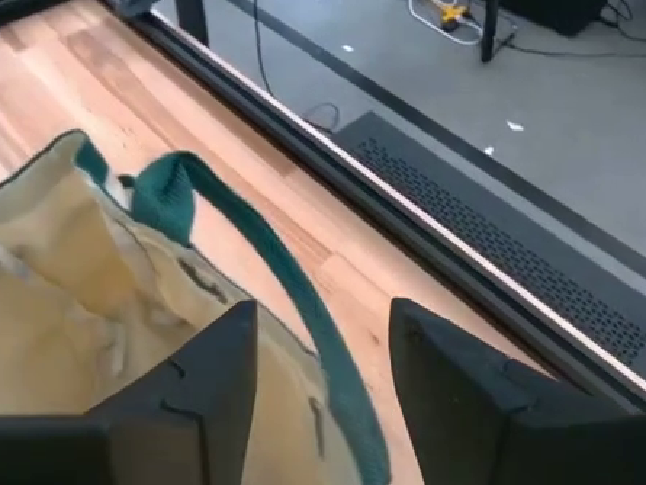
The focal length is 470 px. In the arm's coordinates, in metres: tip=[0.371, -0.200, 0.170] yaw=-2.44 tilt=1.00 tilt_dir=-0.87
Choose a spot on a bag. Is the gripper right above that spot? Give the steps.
Bag: pixel (58, 288)
Where the gripper would land: (299, 472)
Gap right in the picture ≈ -0.121 m
Gap up in the picture ≈ 0.069 m
Picture right, in the arm's axes = (cos(yaw), sin(yaw)) = (cos(-2.44), sin(-2.44)) = (-0.764, -0.645)
Picture up, in the arm's axes = (-sin(yaw), cos(yaw)) = (0.645, -0.764)
Move = gap right × picture right + gap up × picture up = -0.121 × (-0.764, -0.645) + 0.069 × (0.645, -0.764) = (0.137, 0.025) m
Goal = tip + move = (0.371, -0.200) + (0.137, 0.025) = (0.508, -0.175) m
Length of the move = √(0.137² + 0.025²) = 0.139 m
Lined up (within 0.02 m)? 0.139 ≥ 0.02, so no
